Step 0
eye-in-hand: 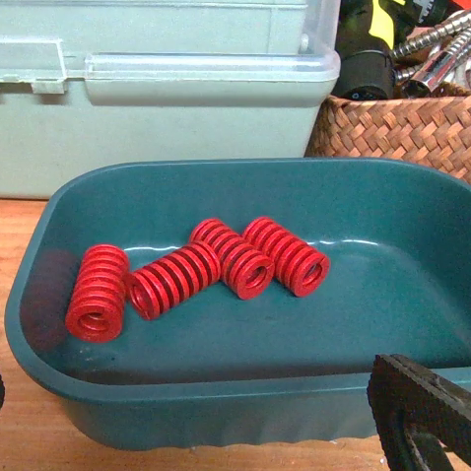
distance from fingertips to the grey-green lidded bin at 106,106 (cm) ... 21.4
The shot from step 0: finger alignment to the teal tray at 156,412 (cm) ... left by 1.0 and down by 3.9
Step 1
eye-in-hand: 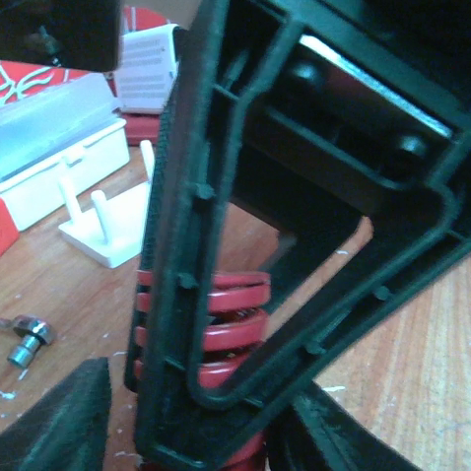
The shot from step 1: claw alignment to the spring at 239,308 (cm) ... right by 1.1 and up by 2.7
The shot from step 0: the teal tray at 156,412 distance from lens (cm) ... 13.2
